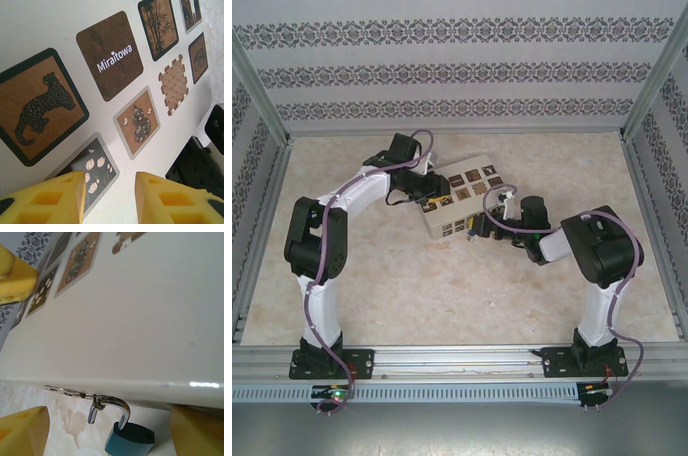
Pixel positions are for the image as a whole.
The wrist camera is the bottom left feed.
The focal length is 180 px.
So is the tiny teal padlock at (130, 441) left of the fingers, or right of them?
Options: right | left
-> right
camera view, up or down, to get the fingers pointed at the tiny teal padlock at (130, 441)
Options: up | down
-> down
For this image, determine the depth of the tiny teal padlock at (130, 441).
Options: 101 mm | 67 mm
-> 101 mm
